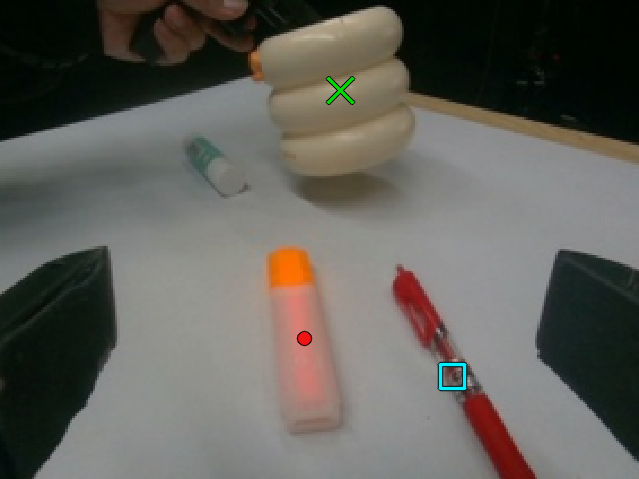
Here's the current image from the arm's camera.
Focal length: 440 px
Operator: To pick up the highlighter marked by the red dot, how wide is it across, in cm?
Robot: 2.8
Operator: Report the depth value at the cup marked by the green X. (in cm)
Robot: 27.9
